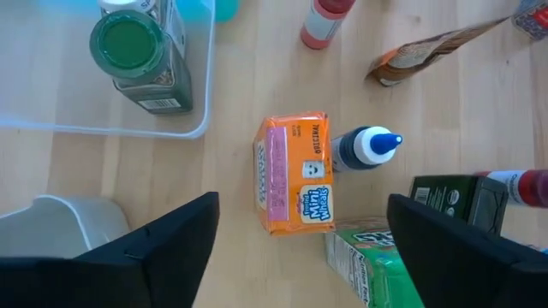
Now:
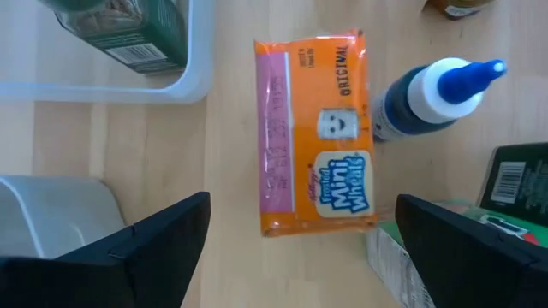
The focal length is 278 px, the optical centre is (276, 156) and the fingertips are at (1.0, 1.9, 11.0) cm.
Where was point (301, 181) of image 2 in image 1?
[292, 201]
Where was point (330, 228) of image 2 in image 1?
[307, 230]
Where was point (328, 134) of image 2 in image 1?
[308, 175]
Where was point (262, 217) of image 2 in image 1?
[269, 223]
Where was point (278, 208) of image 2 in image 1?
[279, 217]
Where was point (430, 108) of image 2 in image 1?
[366, 156]
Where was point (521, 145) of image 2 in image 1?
[428, 176]
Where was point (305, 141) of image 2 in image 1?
[295, 179]
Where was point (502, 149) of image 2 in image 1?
[417, 178]
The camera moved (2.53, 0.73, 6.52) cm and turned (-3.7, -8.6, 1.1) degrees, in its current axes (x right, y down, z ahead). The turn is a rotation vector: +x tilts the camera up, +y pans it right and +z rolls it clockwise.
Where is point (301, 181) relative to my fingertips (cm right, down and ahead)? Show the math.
Same point in image 1: (292, 201)
Lens distortion: small
With the camera's turn undone = (292, 201) rotated by (3.7, 8.6, -1.1) degrees = (335, 183)
Disparity in x = 335 - 301 = 34 px
Pixels from centre = 335 - 276 = 59 px
Depth = (focal length × move right - pixels from centre × move ahead) / disparity = (278 × 2.53 - 59 × 6.52) / 34 = (703.34 - 384.68) / 34 = 318.66 / 34 = 9.4 cm
Right of the camera = (x - centre x) × depth / focal length = (301 - 276) × 9.4 / 278 = 0.8 cm
Down from the camera = (y - centre y) × depth / focal length = (181 - 156) × 9.4 / 278 = 0.8 cm
From the fingertips = (right, down, depth) - fingertips = (0.8, 0.8, 9.4) - (1.0, 1.9, 11.0) = (-0.2, -1.1, -1.6) cm
Would closing now pinch that exact spot? maybe
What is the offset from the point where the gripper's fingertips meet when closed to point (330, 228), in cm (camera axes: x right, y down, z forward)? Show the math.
Same point in image 1: (307, 230)
Lens distortion: small
With the camera's turn undone = (307, 230) rotated by (3.7, 8.6, -1.1) degrees = (351, 212)
Disparity in x = 351 - 330 = 21 px
Pixels from centre = 351 - 276 = 75 px
Depth = (focal length × move right - pixels from centre × move ahead) / disparity = (278 × 2.53 - 75 × 6.52) / 21 = (703.34 - 489) / 21 = 214.34 / 21 = 10.2 cm
Right of the camera = (x - centre x) × depth / focal length = (330 - 276) × 10.2 / 278 = 2.0 cm
Down from the camera = (y - centre y) × depth / focal length = (228 - 156) × 10.2 / 278 = 2.6 cm
From the fingertips = (right, down, depth) - fingertips = (2.0, 2.6, 10.2) - (1.0, 1.9, 11.0) = (1.0, 0.7, -0.8) cm
Would closing now pinch that exact spot? yes
